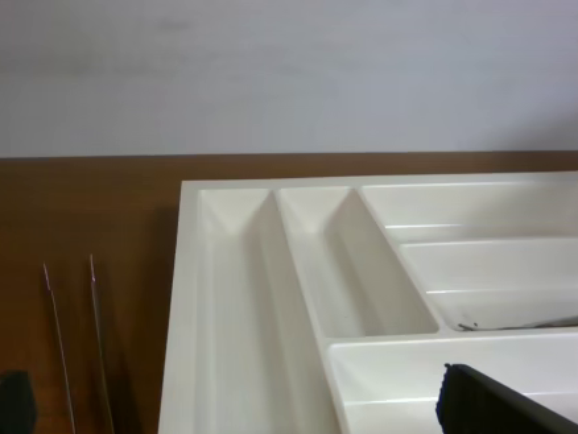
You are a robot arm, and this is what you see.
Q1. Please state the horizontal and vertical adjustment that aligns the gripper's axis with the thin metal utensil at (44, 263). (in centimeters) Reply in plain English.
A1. The alignment correction needed for the thin metal utensil at (44, 263) in the end effector's frame is 18.3 cm to the left and 12.4 cm down.

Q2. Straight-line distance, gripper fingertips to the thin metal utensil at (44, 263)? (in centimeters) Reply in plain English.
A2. Measured from the fingertips, the thin metal utensil at (44, 263) is 35.4 cm away.

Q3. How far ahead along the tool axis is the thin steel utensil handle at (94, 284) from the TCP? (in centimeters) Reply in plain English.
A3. In the gripper's forward direction, the gap from the tips to the thin steel utensil handle at (94, 284) measures 24.8 cm.

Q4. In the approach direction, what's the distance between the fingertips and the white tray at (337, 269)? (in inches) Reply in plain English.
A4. For the fingertips to be even with the white tray at (337, 269), the arm must advance 10.4 in.

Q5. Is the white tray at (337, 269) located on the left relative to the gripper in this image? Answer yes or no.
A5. No

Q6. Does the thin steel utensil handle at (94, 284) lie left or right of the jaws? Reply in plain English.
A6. Relative to my fingers, the thin steel utensil handle at (94, 284) is on my left.

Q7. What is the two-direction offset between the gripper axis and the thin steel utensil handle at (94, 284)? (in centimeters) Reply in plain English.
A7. The in-plane displacement from the gripper axis to the thin steel utensil handle at (94, 284) amounts to 12.8 cm to the left and 12.9 cm down.

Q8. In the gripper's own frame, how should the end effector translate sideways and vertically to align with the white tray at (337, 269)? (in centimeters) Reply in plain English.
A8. The sideways and vertical offset from the gripper's axis to the white tray at (337, 269) is 8.7 cm to the right and 12.3 cm down.

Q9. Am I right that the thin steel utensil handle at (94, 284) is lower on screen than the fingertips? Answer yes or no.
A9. No.

